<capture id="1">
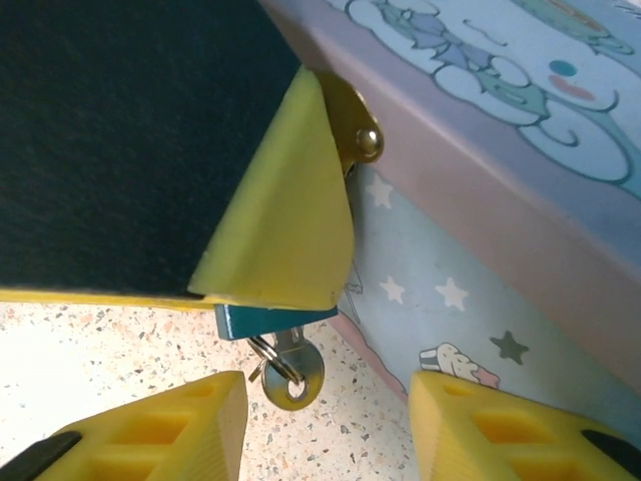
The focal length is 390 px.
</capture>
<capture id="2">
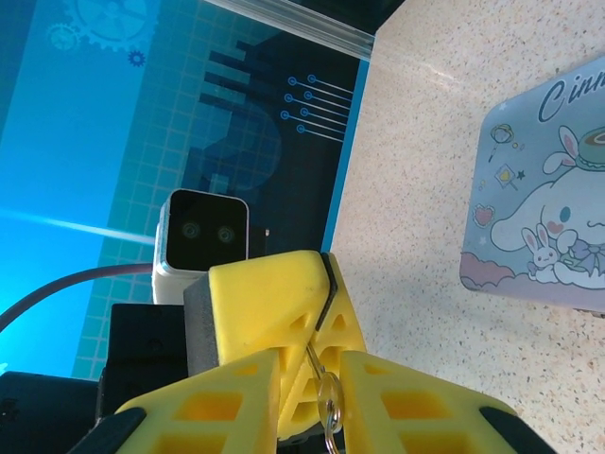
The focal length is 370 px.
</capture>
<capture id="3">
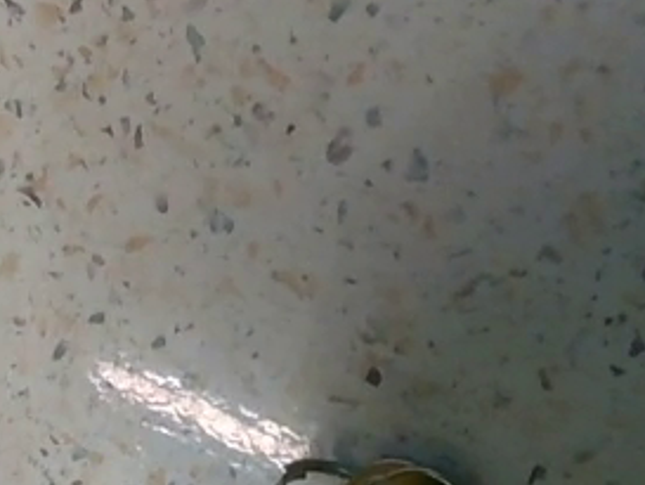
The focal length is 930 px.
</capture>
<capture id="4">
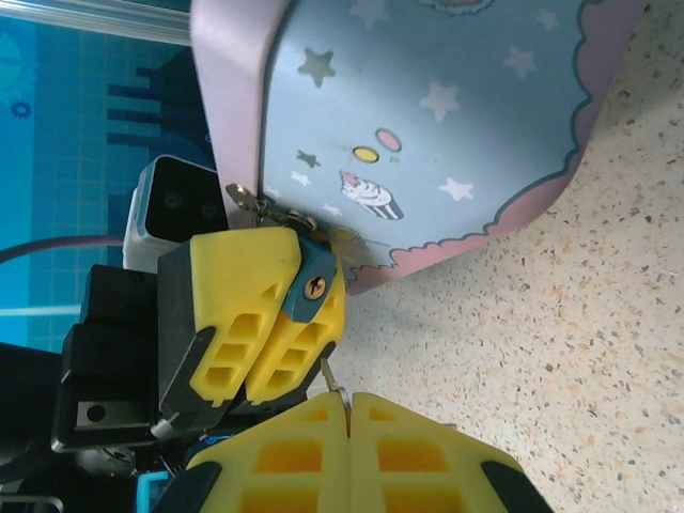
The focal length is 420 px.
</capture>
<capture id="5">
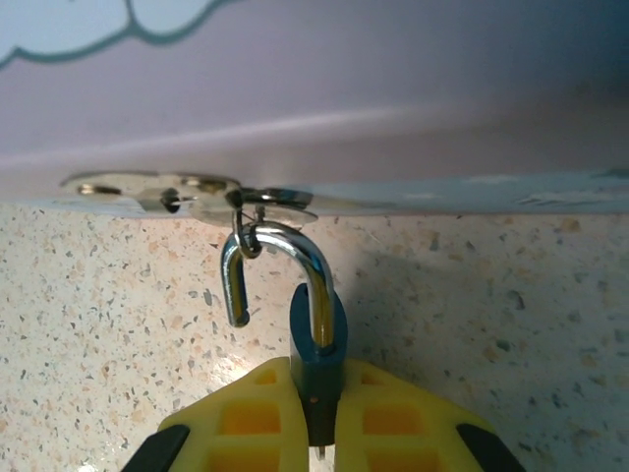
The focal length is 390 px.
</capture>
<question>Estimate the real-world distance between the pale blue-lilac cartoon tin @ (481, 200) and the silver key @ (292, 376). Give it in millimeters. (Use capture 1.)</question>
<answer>50 millimetres</answer>
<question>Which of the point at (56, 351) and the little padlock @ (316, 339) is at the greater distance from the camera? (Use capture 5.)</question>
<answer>The point at (56, 351)</answer>
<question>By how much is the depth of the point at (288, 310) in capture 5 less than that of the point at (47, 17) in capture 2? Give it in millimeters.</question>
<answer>525 millimetres</answer>
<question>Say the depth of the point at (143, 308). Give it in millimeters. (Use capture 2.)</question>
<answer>154 millimetres</answer>
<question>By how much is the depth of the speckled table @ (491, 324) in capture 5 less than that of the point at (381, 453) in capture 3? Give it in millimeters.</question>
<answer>25 millimetres</answer>
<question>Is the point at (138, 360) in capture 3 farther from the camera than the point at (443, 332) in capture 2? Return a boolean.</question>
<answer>False</answer>
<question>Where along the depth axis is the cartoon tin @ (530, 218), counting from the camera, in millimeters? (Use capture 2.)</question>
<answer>208 millimetres</answer>
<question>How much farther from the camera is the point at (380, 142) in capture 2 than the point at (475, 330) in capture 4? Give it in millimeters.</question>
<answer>372 millimetres</answer>
